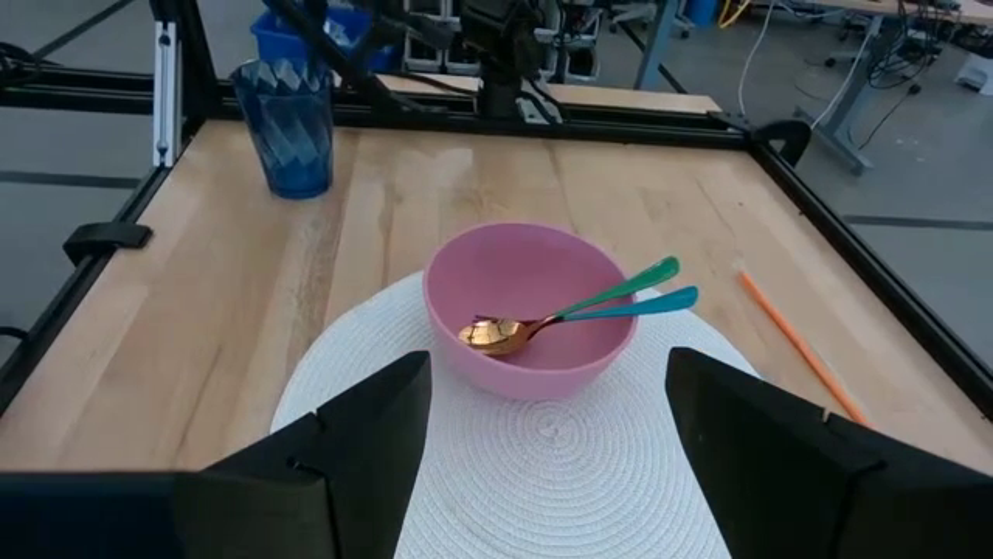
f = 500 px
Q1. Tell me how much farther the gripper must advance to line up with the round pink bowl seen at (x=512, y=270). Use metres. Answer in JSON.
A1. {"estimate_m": 0.294}

